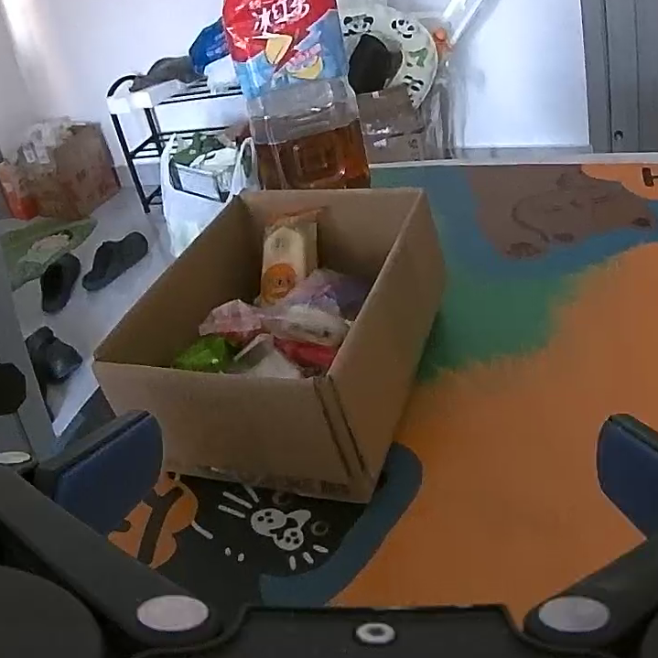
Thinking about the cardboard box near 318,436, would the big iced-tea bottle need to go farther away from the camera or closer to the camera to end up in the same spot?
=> closer
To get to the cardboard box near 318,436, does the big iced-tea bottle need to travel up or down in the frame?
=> down
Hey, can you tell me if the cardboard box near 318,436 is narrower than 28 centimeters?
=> yes
